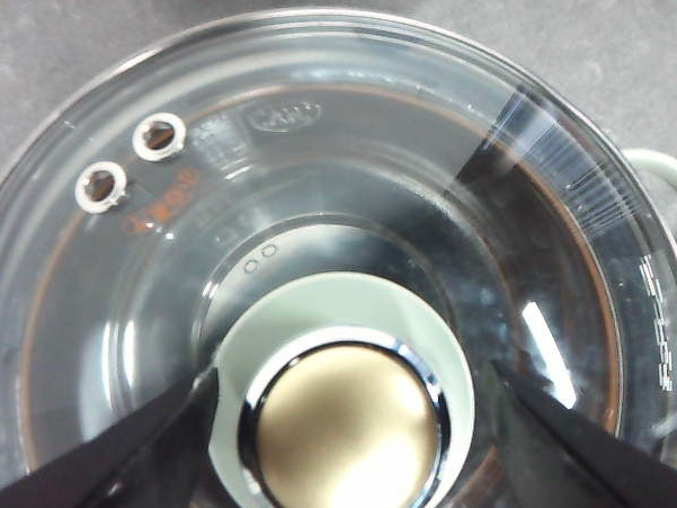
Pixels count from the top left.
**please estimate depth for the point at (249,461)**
110mm

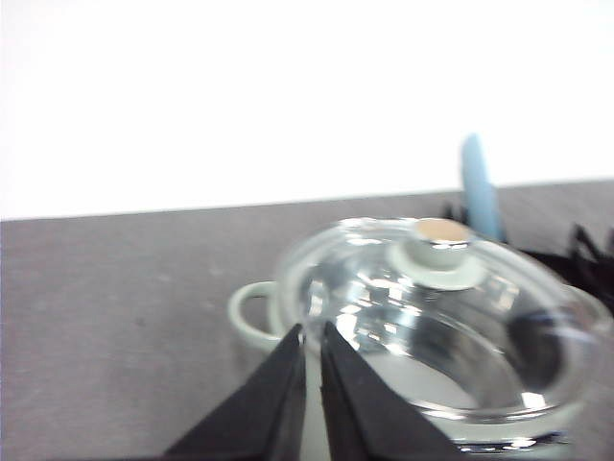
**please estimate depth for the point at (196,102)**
669mm

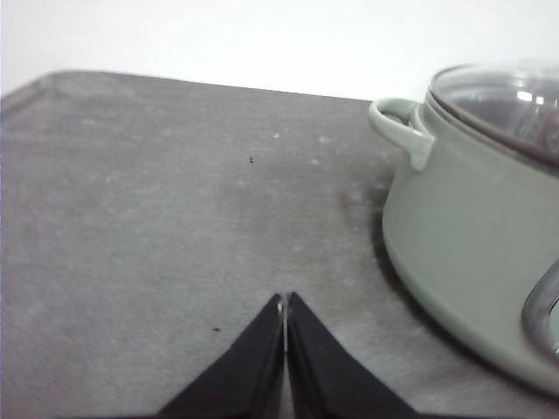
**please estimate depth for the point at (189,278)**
295mm

